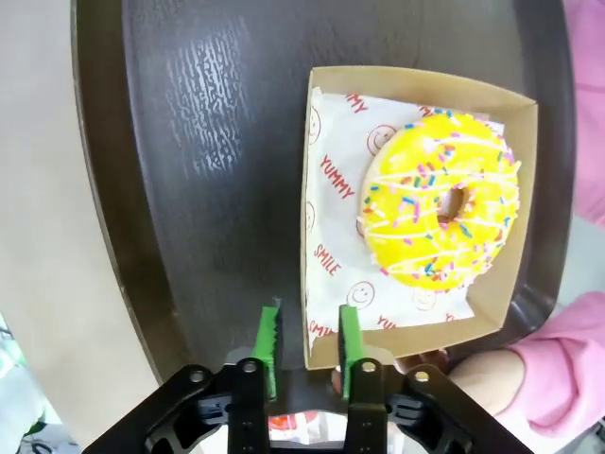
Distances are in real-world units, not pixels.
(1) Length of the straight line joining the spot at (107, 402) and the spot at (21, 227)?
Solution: roughly 286 millimetres
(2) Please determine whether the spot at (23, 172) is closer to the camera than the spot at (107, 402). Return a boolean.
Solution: true
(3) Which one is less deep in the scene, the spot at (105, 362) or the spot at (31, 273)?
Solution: the spot at (31, 273)
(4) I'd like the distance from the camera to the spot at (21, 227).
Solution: roughly 322 millimetres
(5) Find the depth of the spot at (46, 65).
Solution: roughly 274 millimetres
